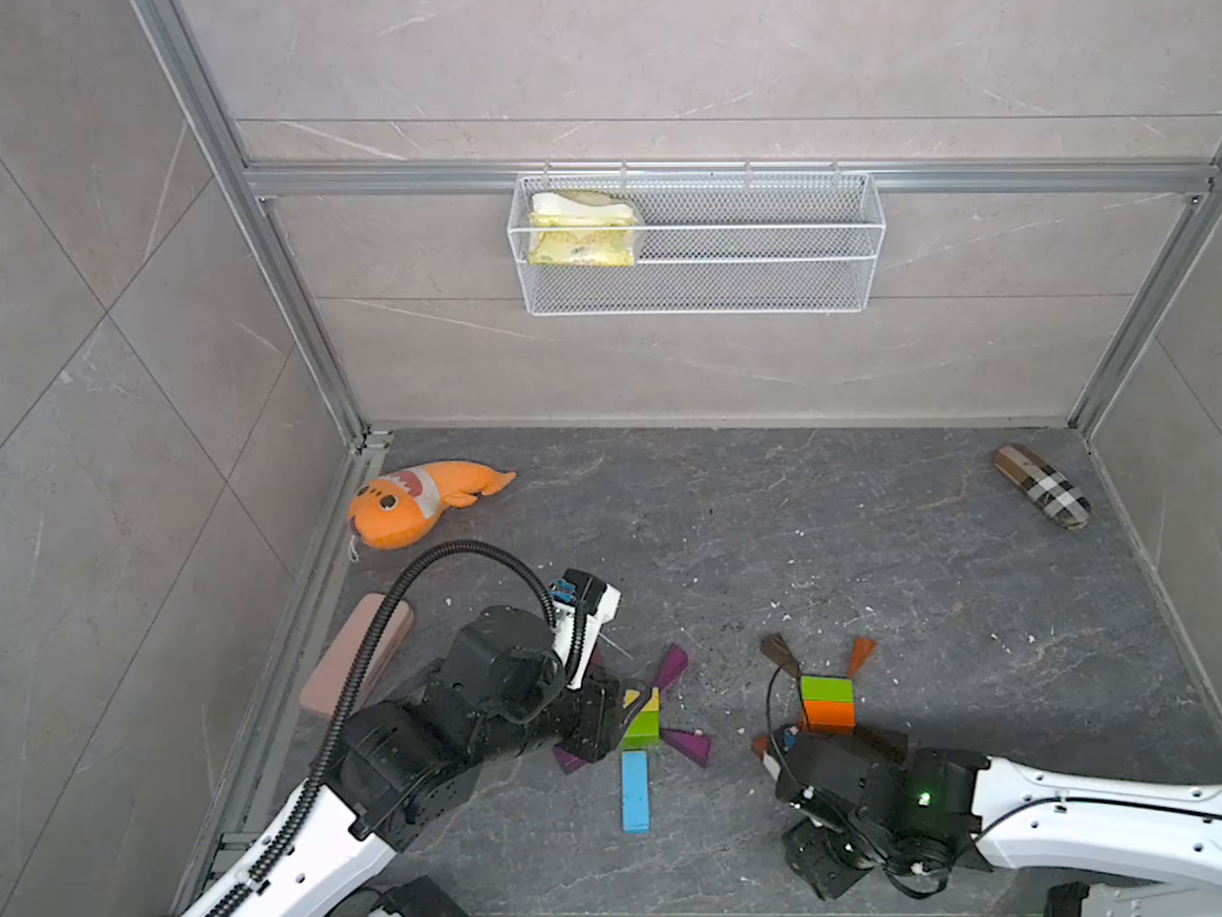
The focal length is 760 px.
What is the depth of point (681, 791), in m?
0.866
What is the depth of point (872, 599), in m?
1.028
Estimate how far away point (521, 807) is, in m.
0.857
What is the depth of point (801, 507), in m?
1.132
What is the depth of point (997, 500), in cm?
114.3
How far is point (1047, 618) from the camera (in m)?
1.012
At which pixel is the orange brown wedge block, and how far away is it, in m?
(864, 647), 0.952 m
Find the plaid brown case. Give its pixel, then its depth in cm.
(1048, 489), 110.6 cm
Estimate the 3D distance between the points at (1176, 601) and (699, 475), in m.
0.701
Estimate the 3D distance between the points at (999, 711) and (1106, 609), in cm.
23.3
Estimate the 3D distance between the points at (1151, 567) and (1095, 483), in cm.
14.6
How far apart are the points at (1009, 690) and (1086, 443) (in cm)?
53.4
